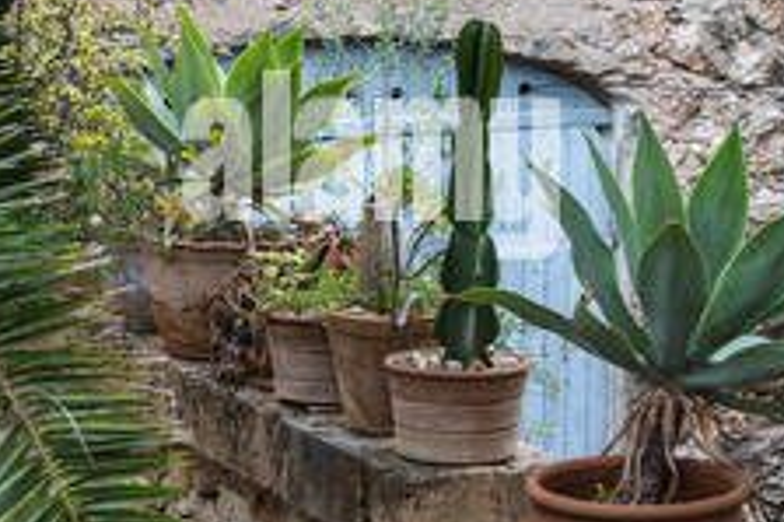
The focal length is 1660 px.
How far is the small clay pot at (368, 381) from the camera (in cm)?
420.7
